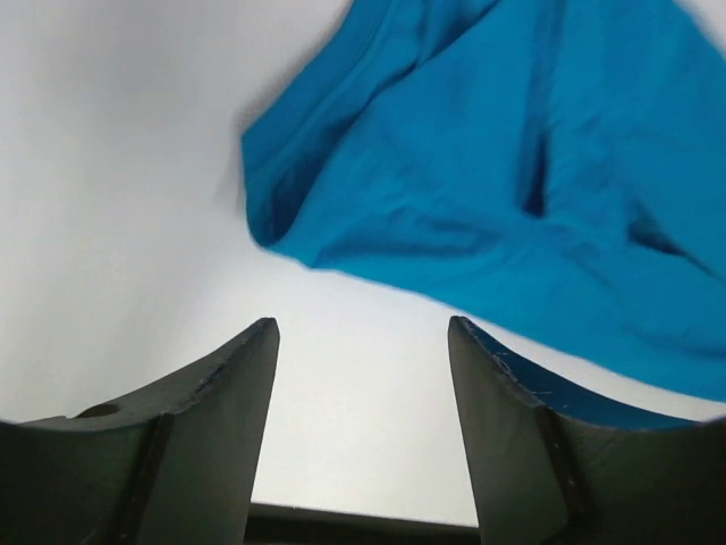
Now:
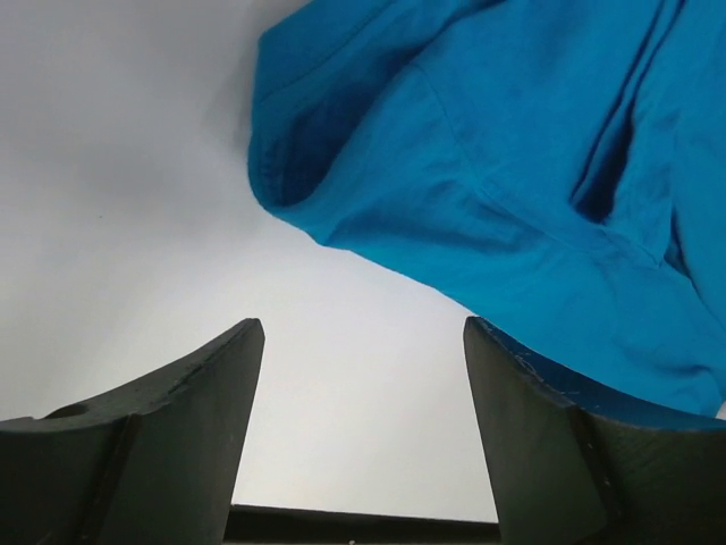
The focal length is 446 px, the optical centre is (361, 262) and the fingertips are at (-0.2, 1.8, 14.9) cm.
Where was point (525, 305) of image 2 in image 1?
[508, 300]
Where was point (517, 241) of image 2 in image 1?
[476, 244]
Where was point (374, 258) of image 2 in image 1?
[357, 272]
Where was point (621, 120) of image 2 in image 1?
[537, 133]
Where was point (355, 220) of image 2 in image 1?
[332, 246]
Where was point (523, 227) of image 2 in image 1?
[478, 233]
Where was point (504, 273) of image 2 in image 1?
[472, 272]
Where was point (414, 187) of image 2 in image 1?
[375, 216]
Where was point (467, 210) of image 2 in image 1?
[425, 226]
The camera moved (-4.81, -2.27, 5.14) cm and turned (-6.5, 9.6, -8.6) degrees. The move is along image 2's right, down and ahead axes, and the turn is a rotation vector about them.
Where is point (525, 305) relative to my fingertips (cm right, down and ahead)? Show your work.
Same point in image 1: (508, 300)
Lens distortion: small
Without the rotation = (508, 300) rotated by (6.5, -9.6, 8.6) degrees = (425, 264)
Parallax in x = 425 - 525 = -100 px
Pixels from centre = 425 - 361 = 64 px
Depth = (focal length · move right - pixels from centre · move ahead) / parallax = (446 · (-4.81) - 64 · 5.14) / (-100) = (-2145.26 - 328.96) / (-100) = -2474.22 / (-100) = 24.7 cm
Right of the camera = (x - centre x) · depth / focal length = (525 - 361) · 24.7 / 446 = 9.1 cm
Down from the camera = (y - centre y) · depth / focal length = (305 - 262) · 24.7 / 446 = 2.4 cm
From the fingertips = (right, down, depth) - fingertips = (9.1, 2.4, 24.7) - (-0.2, 1.8, 14.9) = (9.3, 0.6, 9.8) cm
If I closed now, would that point be between the fingertips? no
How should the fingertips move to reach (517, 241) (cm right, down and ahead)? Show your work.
Same point in image 1: (476, 244)
Lens distortion: small
Without the rotation = (476, 244) rotated by (6.5, -9.6, 8.6) degrees = (405, 206)
Parallax in x = 405 - 517 = -112 px
Pixels from centre = 405 - 361 = 44 px
Depth = (focal length · move right - pixels from centre · move ahead) / parallax = (446 · (-4.81) - 44 · 5.14) / (-112) = (-2145.26 - 226.16) / (-112) = -2371.42 / (-112) = 21.2 cm
Right of the camera = (x - centre x) · depth / focal length = (517 - 361) · 21.2 / 446 = 7.4 cm
Down from the camera = (y - centre y) · depth / focal length = (241 - 262) · 21.2 / 446 = -1.0 cm
From the fingertips = (right, down, depth) - fingertips = (7.4, -1.0, 21.2) - (-0.2, 1.8, 14.9) = (7.6, -2.8, 6.3) cm
If I closed now, would that point be between the fingertips? no
